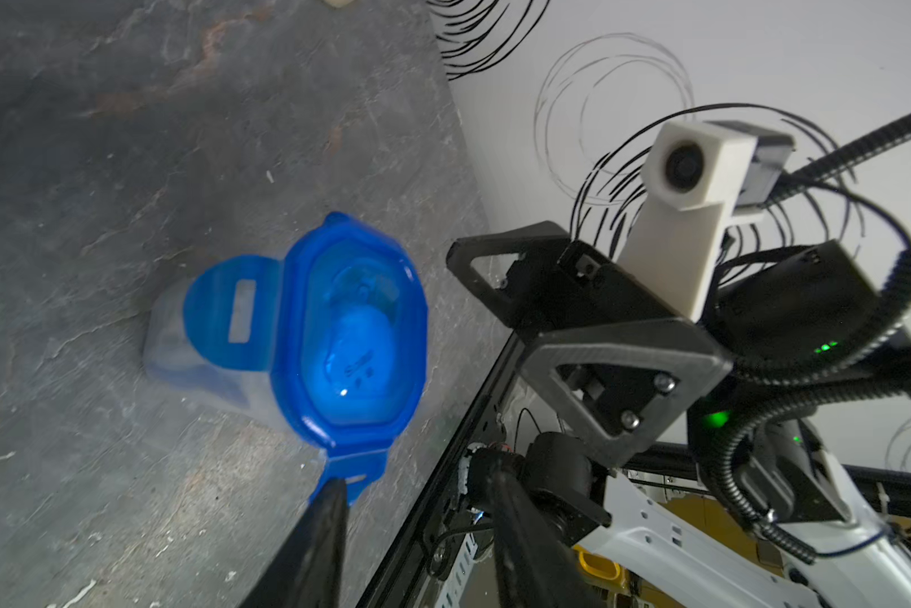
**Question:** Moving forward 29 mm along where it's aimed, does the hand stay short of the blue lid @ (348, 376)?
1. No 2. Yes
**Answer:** 2

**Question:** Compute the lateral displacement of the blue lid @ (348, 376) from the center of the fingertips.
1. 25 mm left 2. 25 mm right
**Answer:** 1

